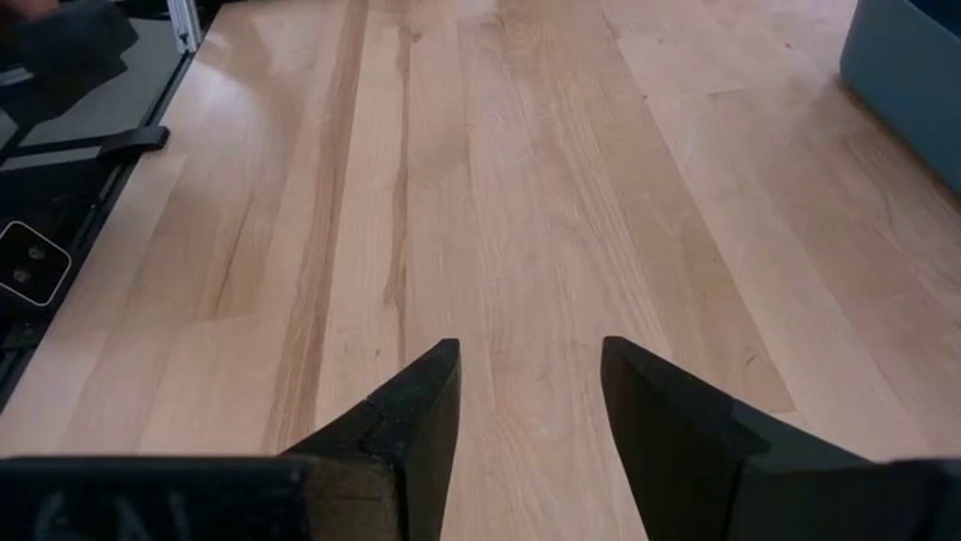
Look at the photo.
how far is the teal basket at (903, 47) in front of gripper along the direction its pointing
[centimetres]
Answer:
22.6 cm
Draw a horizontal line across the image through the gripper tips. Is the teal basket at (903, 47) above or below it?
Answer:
above
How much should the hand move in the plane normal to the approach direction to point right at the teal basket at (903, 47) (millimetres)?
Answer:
right by 243 mm, up by 81 mm
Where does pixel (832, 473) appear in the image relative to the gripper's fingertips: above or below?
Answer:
below
